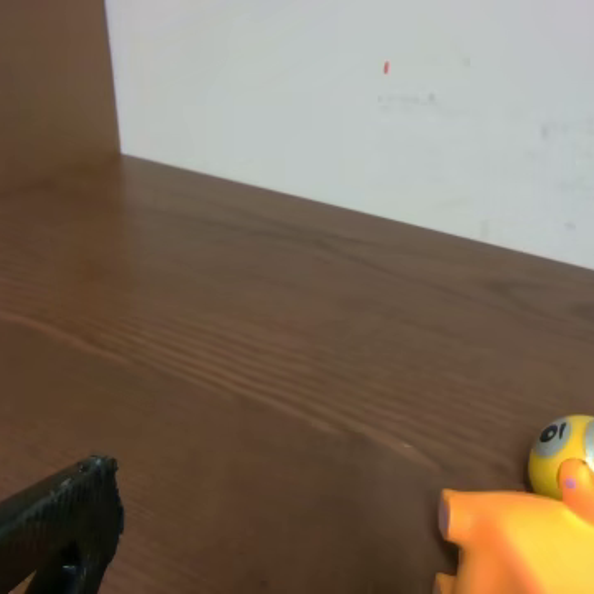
Q1. Would it be wrong to say the gripper is to the left of the yellow toy at column 546, row 545 in the wrist camera image?
1. no
2. yes
A1. 1

Q2. Sorting the yellow ball at column 579, row 436 and the yellow toy at column 546, row 545 by pixel row counted from the top, largest first, which ends up first in the list: the yellow ball at column 579, row 436 or the yellow toy at column 546, row 545?
1. the yellow toy
2. the yellow ball
A2. 1

